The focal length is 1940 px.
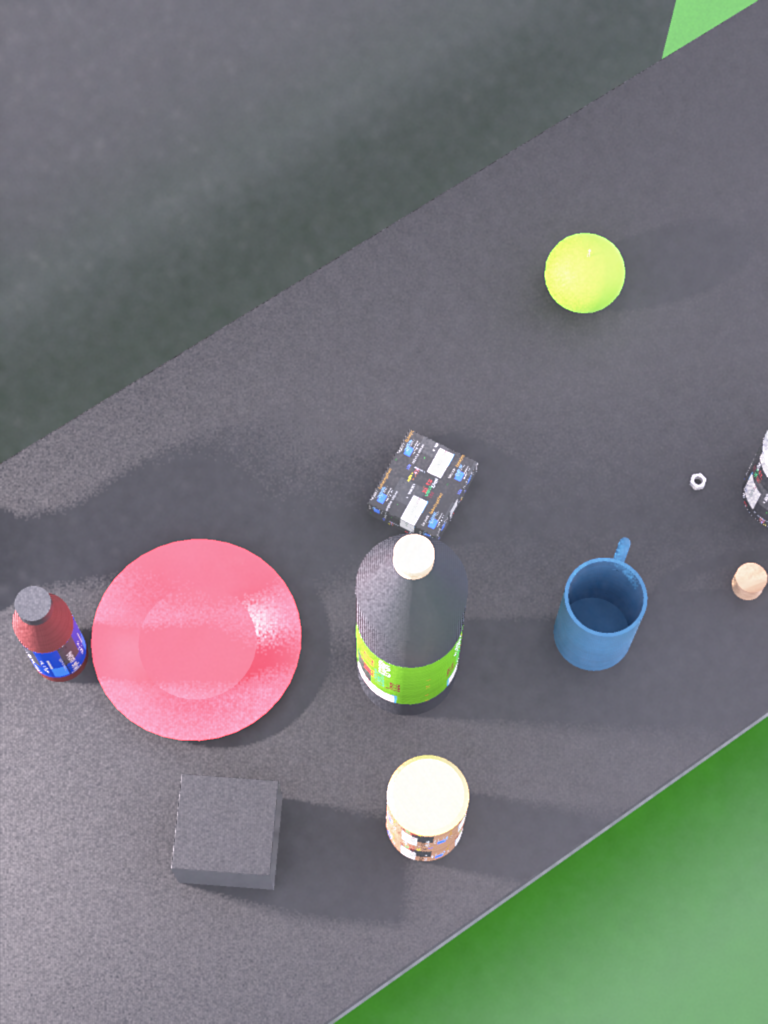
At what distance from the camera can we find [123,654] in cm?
172.5

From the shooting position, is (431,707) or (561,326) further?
(561,326)

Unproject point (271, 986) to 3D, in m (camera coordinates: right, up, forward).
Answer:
(-0.095, -0.400, 1.635)

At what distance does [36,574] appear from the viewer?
1761mm

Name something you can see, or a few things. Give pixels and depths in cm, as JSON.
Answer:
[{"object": "cylinder", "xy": [749, 581], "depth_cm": 173.9}, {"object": "bottle", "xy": [409, 622], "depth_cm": 148.6}]

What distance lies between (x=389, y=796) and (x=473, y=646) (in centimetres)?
21.5

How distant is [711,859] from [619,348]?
2.521 feet

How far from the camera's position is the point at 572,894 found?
2312 mm

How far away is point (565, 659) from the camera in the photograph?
1736 millimetres

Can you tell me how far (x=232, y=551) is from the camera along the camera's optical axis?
1.752 meters

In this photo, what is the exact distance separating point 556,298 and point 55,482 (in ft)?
1.633

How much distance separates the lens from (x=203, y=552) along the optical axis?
1754 mm

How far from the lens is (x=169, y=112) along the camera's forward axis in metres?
1.790

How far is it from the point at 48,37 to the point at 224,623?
1.734 ft

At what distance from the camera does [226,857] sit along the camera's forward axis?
160.4 centimetres

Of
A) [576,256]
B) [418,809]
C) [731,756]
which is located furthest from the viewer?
[731,756]

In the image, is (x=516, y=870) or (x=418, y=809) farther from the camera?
(x=516, y=870)

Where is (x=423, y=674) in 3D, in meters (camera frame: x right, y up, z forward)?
(0.032, -0.134, 1.595)
